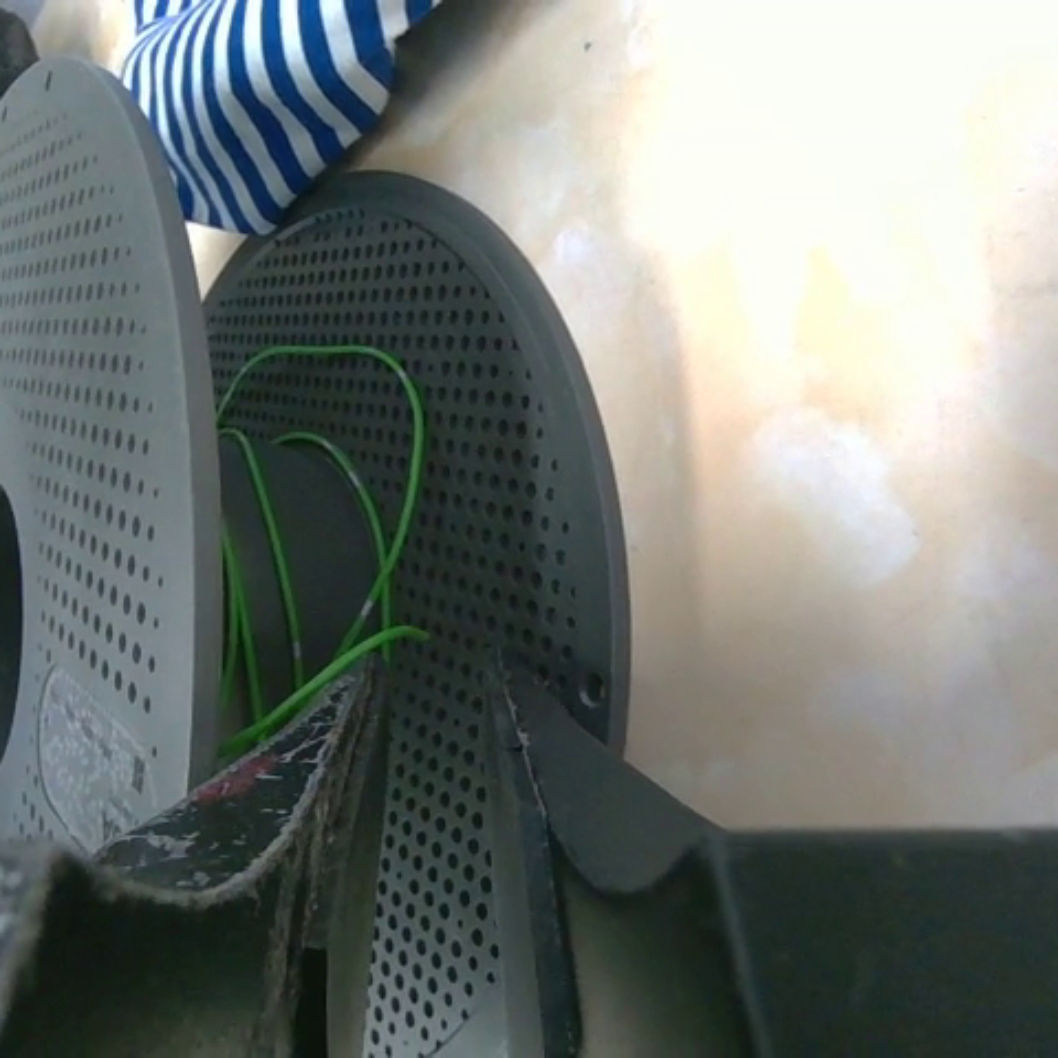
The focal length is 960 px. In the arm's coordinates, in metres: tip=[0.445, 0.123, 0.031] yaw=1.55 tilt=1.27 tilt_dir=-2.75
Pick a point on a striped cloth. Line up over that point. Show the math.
Striped cloth: pixel (261, 76)
Going straight down, the gripper lands at: (440, 666)
Gap right in the picture: about -0.022 m
Gap up in the picture: about 0.106 m
Picture right, in the arm's axes = (cos(yaw), sin(yaw)) = (cos(1.55), sin(1.55)) = (0.021, 1.000)
Picture up, in the arm's axes = (-sin(yaw), cos(yaw)) = (-1.000, 0.021)
Move = gap right * picture right + gap up * picture up = -0.022 * (0.021, 1.000) + 0.106 * (-1.000, 0.021) = (-0.106, -0.020) m
New position = tip + move = (0.445, 0.123) + (-0.106, -0.020) = (0.339, 0.103) m
Length of the move = sqrt((-0.106)^2 + (-0.020)^2) = 0.108 m
Lined up already (within 0.02 m)? 0.108 >= 0.02, so no
